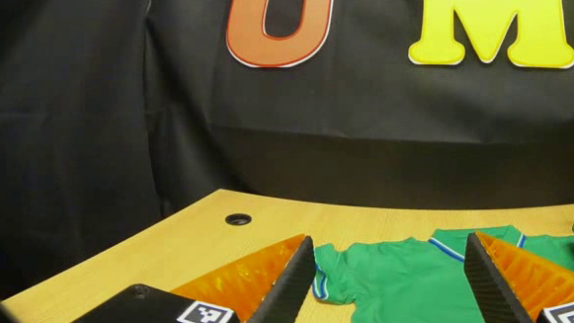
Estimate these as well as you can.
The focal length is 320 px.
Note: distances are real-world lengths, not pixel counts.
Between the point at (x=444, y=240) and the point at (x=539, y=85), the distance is 38 centimetres.
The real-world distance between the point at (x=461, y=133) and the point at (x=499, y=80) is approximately 14 centimetres.
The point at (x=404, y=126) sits 57 centimetres from the camera.
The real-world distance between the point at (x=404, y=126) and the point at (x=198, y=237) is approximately 46 centimetres.
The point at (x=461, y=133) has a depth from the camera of 53 centimetres.
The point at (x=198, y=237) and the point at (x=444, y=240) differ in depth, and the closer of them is the point at (x=444, y=240).
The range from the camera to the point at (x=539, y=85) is 43 centimetres.
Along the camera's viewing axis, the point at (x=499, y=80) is 47 centimetres out.
